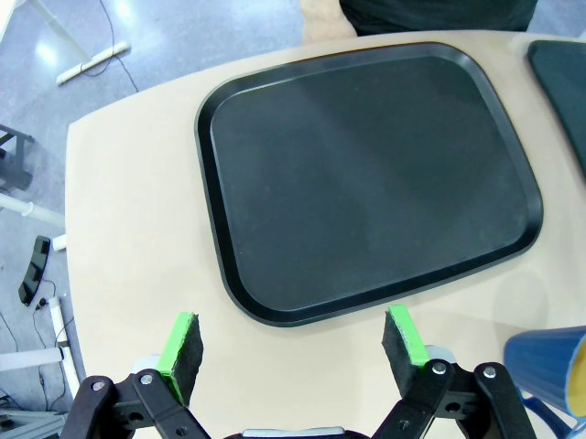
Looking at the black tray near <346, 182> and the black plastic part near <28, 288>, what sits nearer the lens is the black tray.
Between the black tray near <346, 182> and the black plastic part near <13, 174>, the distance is 179.3 centimetres.
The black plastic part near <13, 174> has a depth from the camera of 126.8 centimetres.
